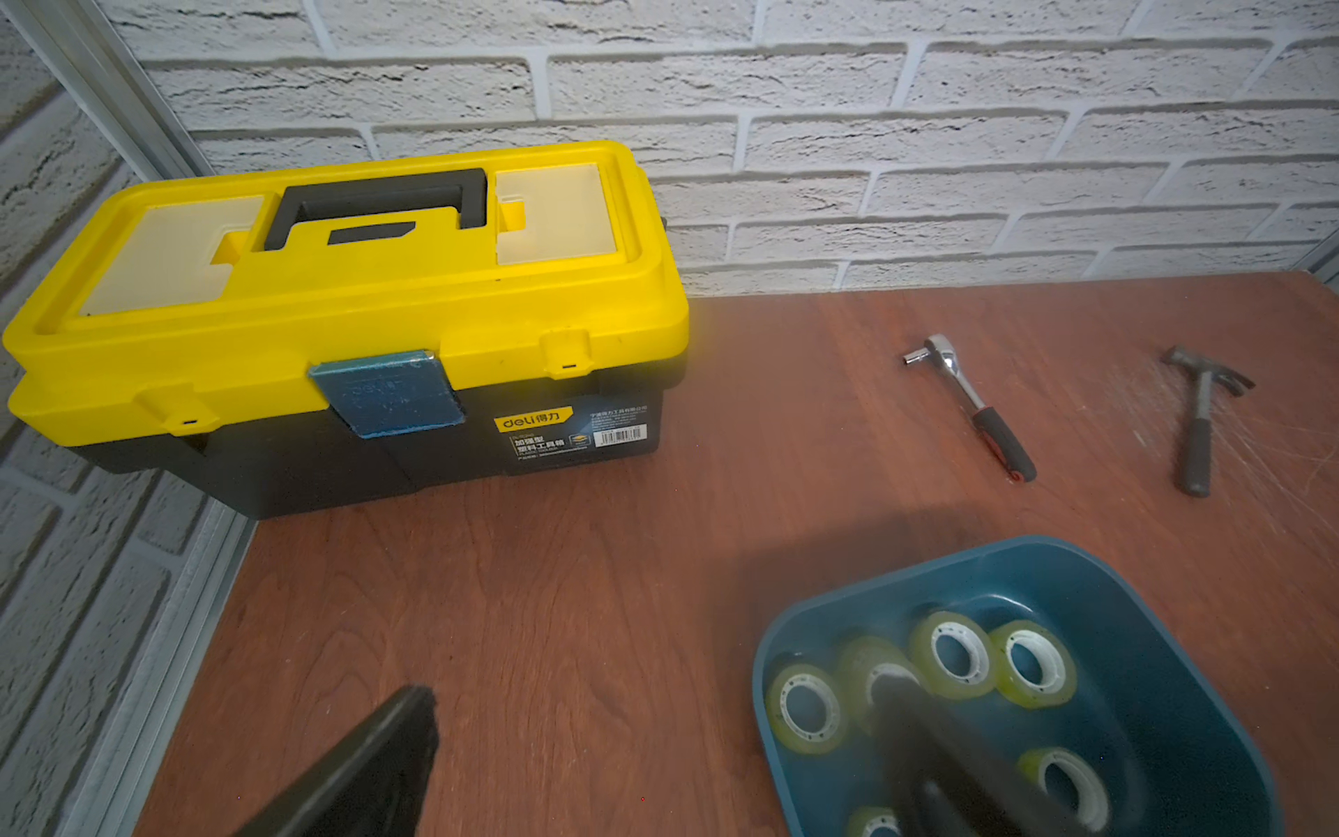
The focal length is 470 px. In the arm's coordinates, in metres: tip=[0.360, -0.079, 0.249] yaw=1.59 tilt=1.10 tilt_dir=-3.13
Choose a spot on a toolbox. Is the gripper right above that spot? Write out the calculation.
Toolbox: at (318, 338)
Going straight down, the gripper lands at: (655, 764)
Error right in the picture ≈ -0.180 m
Error up in the picture ≈ 0.169 m
Picture right, in the arm's axes = (cos(yaw), sin(yaw)) = (cos(1.59), sin(1.59)) = (-0.019, 1.000)
Picture up, in the arm's axes = (-sin(yaw), cos(yaw)) = (-1.000, -0.019)
Move = error right * picture right + error up * picture up = -0.180 * (-0.019, 1.000) + 0.169 * (-1.000, -0.019) = (-0.166, -0.183) m
Goal = tip + move = (0.360, -0.079) + (-0.166, -0.183) = (0.194, -0.262) m
Length of the move = sqrt((-0.166)^2 + (-0.183)^2) = 0.247 m
Lined up (within 0.02 m)? 0.247 >= 0.02, so no
